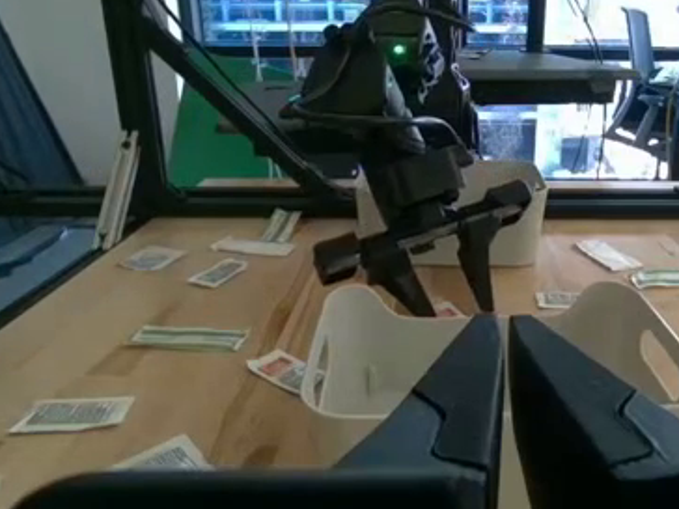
Q: distance between the surface at (0, 191) and the surface at (661, 68)? (Unit: centimeters) Round it.
Answer:
340
Please tell me the depth of the surface at (661, 68) as seen from the camera. (Unit: centimeters) Round it.
Answer:
318
is the surface at (407, 232) behind the surface at (536, 396) depth-wise
Answer:
yep
I need to know: is the surface at (321, 107) over 20 cm from the camera?
Answer:
yep
